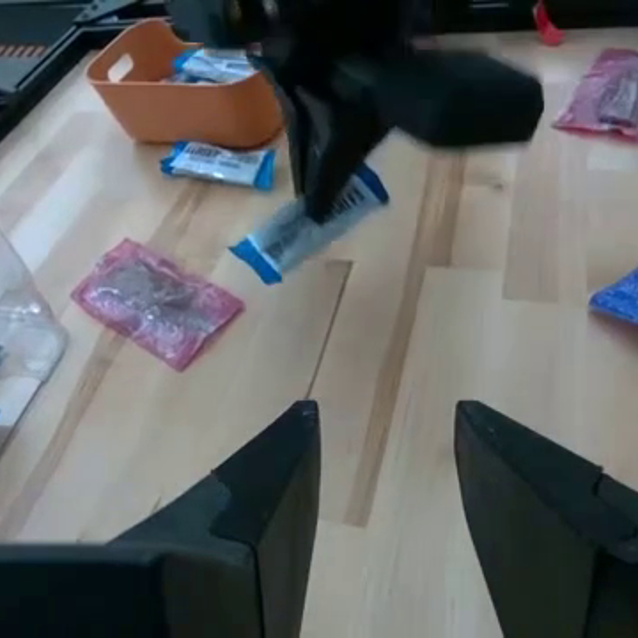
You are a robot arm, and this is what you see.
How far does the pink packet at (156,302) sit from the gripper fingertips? 27.1 centimeters.
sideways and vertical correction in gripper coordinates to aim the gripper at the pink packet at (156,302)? Left by 12.1 centimeters and down by 5.2 centimeters.
